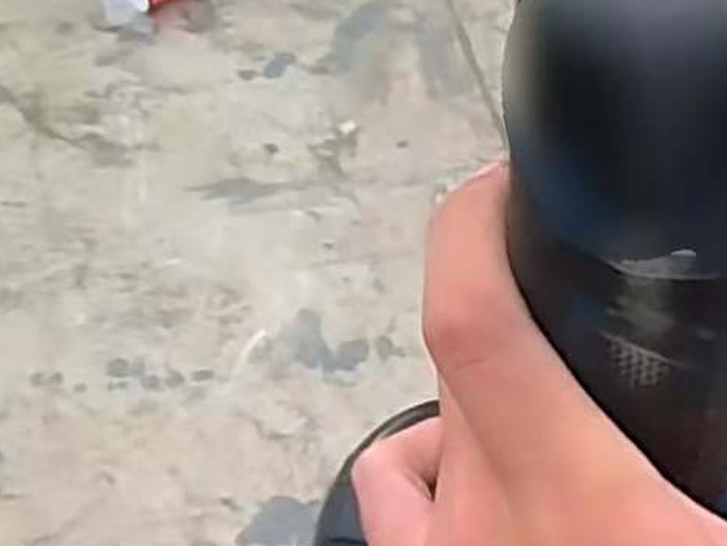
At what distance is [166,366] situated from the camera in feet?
2.773

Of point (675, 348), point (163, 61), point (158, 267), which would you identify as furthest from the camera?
point (163, 61)

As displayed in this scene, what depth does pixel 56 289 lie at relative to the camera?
35.11 inches

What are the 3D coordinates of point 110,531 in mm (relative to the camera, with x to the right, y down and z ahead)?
(-177, 181, 780)

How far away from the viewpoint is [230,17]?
104.9 cm

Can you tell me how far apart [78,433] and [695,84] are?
28.65 inches

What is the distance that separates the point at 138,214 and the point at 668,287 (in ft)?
2.609

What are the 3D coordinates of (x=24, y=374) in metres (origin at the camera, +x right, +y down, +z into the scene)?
(-0.256, 0.077, 0.848)

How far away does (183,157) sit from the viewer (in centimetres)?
96.1

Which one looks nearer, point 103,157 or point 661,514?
point 661,514

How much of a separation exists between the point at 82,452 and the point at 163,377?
0.260 ft

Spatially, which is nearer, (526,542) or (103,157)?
(526,542)

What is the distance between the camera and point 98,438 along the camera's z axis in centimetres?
81.8

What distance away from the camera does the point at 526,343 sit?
0.619ft

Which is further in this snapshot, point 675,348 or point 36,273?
point 36,273

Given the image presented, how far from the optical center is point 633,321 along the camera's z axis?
0.179m

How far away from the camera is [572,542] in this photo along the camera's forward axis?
0.598 ft

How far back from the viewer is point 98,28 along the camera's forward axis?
3.432 feet

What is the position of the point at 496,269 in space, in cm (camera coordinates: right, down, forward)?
(2.4, -0.1, 19.5)

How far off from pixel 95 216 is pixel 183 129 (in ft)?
0.365

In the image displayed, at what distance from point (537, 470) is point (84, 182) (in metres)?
0.819

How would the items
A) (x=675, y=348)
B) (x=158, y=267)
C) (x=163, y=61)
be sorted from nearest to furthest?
(x=675, y=348)
(x=158, y=267)
(x=163, y=61)
